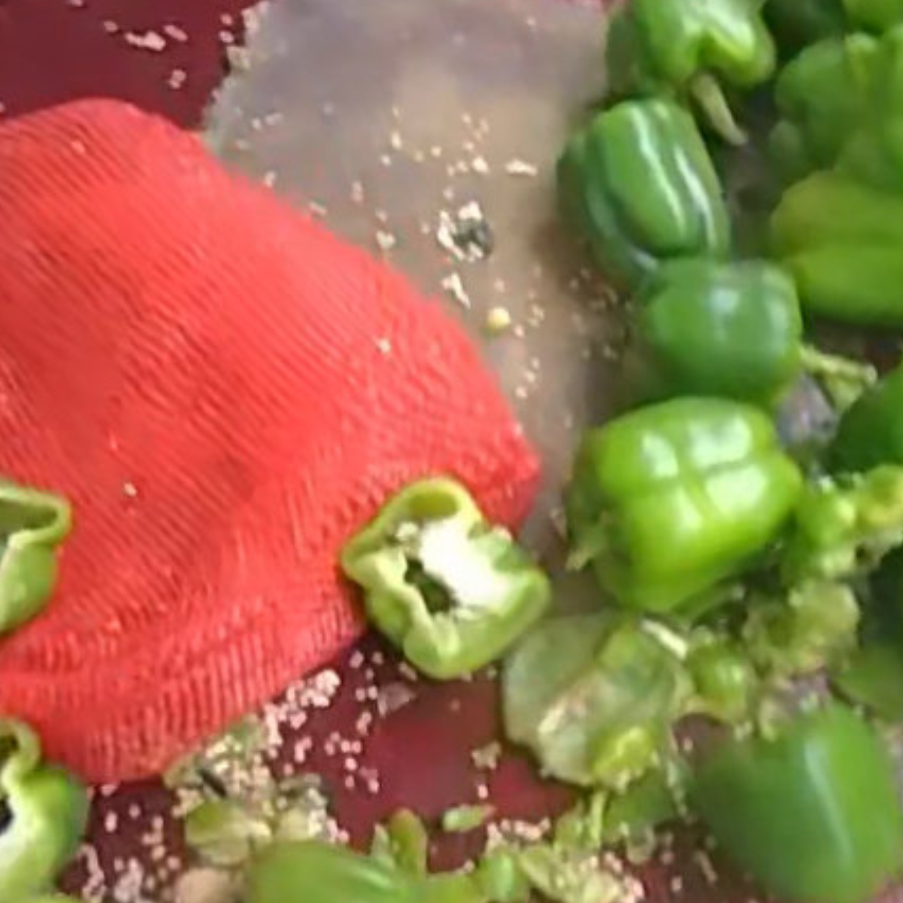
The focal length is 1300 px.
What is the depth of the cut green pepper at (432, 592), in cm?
65.0
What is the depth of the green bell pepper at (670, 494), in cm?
63.7
